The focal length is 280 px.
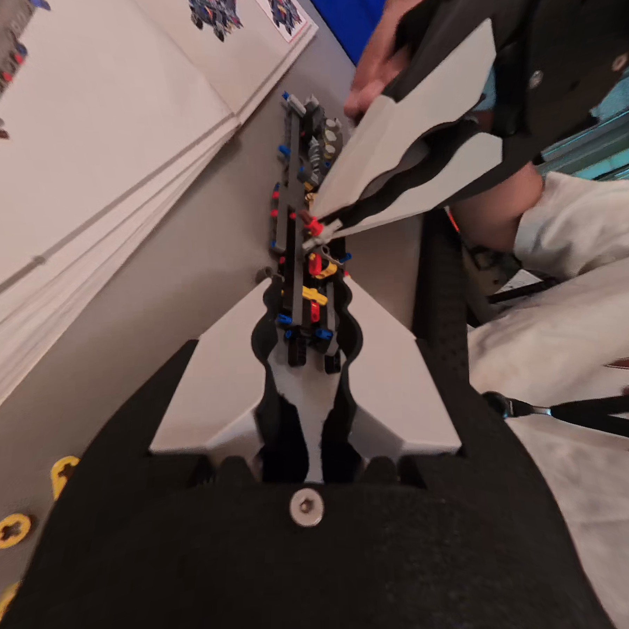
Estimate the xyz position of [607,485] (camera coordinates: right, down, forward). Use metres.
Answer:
(0.253, 0.148, 0.248)

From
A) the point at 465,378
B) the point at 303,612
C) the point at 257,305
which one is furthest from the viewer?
the point at 465,378

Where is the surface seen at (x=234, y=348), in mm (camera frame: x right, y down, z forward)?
(-26, 11, 91)

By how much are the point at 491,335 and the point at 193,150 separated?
15.43 inches

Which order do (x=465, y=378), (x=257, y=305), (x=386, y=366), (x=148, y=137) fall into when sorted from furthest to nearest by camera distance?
(x=465, y=378)
(x=148, y=137)
(x=257, y=305)
(x=386, y=366)

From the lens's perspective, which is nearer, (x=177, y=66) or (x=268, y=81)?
(x=177, y=66)

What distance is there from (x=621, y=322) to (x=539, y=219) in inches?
5.88

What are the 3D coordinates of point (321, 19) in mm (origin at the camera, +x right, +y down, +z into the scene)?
(8, -381, 359)

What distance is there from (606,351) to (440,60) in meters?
0.339

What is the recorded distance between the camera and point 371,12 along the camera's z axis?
1.137ft

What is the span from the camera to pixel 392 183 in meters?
0.150

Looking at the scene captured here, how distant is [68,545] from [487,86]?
0.731 feet

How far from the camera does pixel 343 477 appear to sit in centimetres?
17.1

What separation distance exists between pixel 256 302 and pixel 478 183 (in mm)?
138

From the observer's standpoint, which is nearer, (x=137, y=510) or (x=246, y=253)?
(x=137, y=510)

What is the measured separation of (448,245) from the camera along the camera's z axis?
0.403m

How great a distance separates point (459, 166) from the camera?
0.144 m

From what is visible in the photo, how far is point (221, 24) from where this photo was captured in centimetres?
20.9

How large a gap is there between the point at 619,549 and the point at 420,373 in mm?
306

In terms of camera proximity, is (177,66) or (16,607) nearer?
(16,607)

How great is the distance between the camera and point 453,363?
0.973 feet

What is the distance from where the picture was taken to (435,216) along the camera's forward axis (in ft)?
1.356

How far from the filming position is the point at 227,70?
198mm
